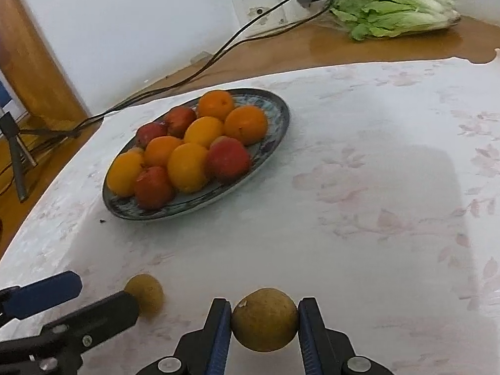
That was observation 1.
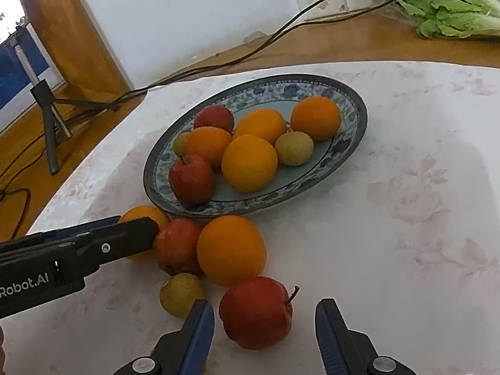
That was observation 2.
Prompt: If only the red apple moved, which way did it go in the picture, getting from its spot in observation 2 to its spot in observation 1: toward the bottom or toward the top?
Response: toward the top

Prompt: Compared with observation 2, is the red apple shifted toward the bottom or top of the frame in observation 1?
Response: top

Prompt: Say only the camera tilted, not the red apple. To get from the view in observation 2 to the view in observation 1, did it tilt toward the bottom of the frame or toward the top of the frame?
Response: toward the bottom of the frame

